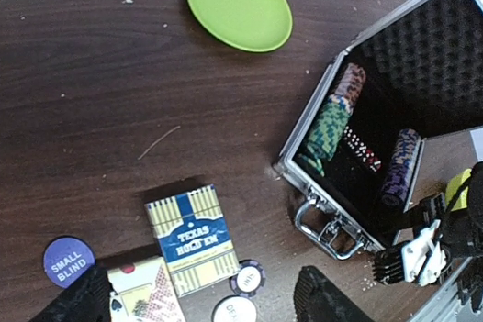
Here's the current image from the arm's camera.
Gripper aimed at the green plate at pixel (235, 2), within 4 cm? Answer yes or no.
No.
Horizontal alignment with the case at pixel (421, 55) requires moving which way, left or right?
Right, judging by the image.
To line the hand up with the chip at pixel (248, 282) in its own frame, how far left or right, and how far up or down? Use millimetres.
To center the chip at pixel (248, 282) on the tool axis, the gripper moves 47 mm to the right and 179 mm down.
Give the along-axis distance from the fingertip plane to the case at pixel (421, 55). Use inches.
Around 10.7 in to go.
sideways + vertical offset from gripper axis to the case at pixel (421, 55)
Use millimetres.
Aligning the claw with the case at pixel (421, 55) in the gripper frame takes 284 mm to the right and 34 mm up.
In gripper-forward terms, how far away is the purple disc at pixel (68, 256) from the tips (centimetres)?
10.7 cm along the approach axis.
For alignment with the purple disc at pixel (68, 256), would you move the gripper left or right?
Left, I think.
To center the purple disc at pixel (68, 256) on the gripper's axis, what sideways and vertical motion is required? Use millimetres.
The gripper should go 119 mm to the left and 120 mm down.
